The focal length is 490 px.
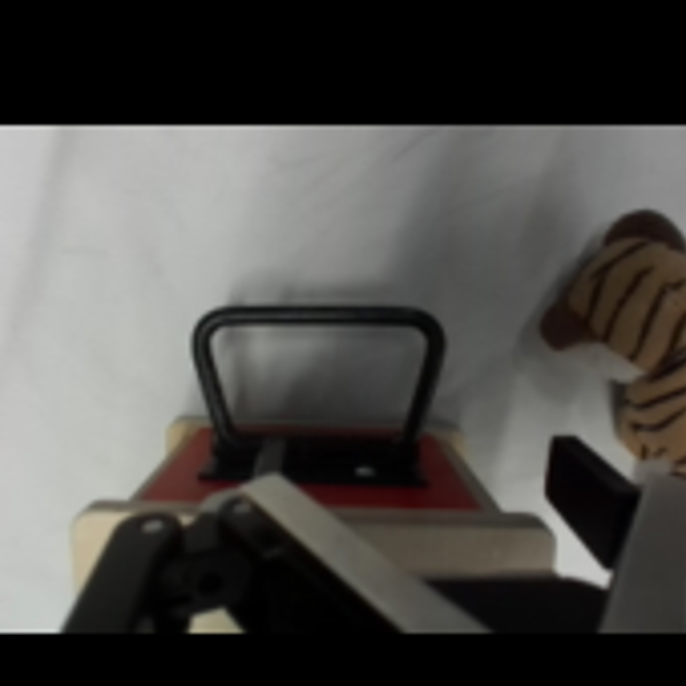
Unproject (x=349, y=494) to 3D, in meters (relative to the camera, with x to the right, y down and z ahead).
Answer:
(0.002, 0.059, 0.186)

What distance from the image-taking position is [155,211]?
0.775ft

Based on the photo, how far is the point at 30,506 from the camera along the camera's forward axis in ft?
0.833

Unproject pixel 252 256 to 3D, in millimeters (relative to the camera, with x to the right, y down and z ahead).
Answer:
(-45, -42, 242)

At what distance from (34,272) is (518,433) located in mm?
261

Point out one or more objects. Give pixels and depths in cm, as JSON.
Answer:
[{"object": "striped tiger toy", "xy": [679, 369], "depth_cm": 20.4}, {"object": "drawer", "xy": [336, 470], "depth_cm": 20.2}]

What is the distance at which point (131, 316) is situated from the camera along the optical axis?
0.243 metres

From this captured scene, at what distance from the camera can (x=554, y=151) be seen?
0.243 meters

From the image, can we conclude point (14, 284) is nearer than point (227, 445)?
No

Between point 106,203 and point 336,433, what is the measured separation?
155 mm

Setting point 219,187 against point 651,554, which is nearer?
point 651,554

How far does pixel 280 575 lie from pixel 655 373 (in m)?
0.188

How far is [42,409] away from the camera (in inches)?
9.72

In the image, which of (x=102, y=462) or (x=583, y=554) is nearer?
(x=102, y=462)

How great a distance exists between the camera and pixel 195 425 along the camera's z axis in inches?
9.53

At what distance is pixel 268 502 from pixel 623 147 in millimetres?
241

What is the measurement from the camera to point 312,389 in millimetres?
253

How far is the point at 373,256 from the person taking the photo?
245mm
